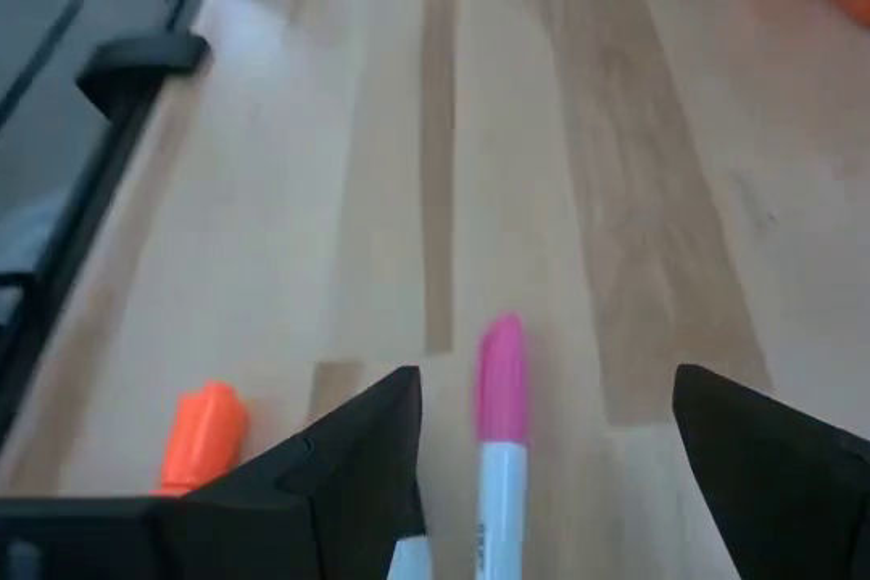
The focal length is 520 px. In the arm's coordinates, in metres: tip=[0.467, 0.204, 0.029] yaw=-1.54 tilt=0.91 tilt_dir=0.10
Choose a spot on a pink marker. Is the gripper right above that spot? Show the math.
Pink marker: pixel (500, 379)
Spot straight below the gripper: (548, 437)
Offset right in the image ~ -0.013 m
Offset up in the image ~ 0.013 m
Image right, in the arm's axes = (cos(yaw), sin(yaw)) = (cos(-1.54), sin(-1.54)) = (0.031, -1.000)
Image up, in the arm's axes = (-sin(yaw), cos(yaw)) = (1.000, 0.031)
Move = offset right * image right + offset up * image up = -0.013 * (0.031, -1.000) + 0.013 * (1.000, 0.031) = (0.013, 0.013) m
Goal = tip + move = (0.467, 0.204) + (0.013, 0.013) = (0.480, 0.217) m
Length of the move = sqrt(0.013**2 + 0.013**2) = 0.018 m
Lined up (within 0.02 m)? 0.018 < 0.02, so yes
